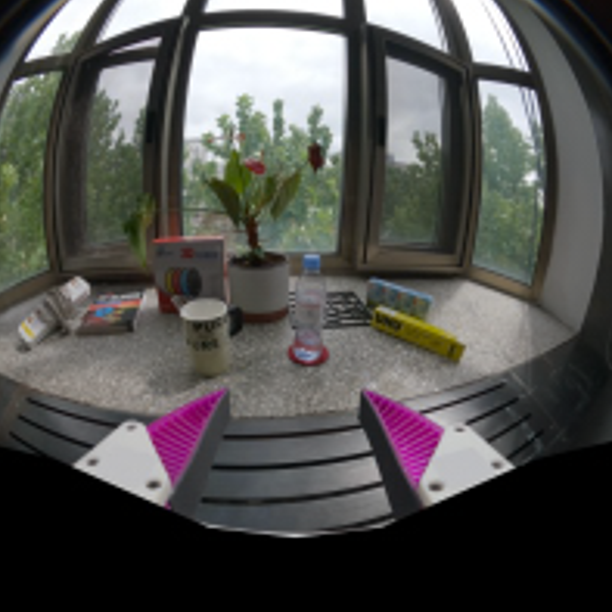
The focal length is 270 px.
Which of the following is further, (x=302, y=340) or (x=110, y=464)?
(x=302, y=340)

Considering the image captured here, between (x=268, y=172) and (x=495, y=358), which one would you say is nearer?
(x=495, y=358)

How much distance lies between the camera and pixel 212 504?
0.860 feet

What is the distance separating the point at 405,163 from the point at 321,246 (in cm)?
51.6

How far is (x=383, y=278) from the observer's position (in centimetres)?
110.9

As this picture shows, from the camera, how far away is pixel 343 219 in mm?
1043

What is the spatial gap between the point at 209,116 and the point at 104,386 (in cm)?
94.5

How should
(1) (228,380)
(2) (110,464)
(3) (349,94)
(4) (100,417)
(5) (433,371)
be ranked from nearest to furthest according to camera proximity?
(2) (110,464)
(4) (100,417)
(1) (228,380)
(5) (433,371)
(3) (349,94)

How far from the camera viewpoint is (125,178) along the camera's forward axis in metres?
0.777

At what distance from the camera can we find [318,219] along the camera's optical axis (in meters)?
1.045

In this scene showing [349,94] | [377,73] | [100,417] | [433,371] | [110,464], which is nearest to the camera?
[110,464]

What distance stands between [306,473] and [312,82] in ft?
3.913

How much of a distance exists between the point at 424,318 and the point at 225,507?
0.658 m

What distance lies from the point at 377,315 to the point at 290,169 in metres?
0.641

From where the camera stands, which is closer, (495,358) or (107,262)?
(495,358)

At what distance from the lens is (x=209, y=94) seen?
2.417 ft

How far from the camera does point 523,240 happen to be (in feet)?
2.994

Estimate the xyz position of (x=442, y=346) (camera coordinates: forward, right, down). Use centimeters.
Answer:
(58.9, 32.7, 10.0)

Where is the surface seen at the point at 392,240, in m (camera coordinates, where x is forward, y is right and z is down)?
(1.111, 0.378, -0.278)

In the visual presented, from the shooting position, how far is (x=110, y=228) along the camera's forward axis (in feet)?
2.759

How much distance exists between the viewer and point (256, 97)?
781 millimetres

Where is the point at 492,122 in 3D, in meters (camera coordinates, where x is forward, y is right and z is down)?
(0.816, 0.915, -0.854)

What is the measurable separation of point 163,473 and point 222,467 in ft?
1.047
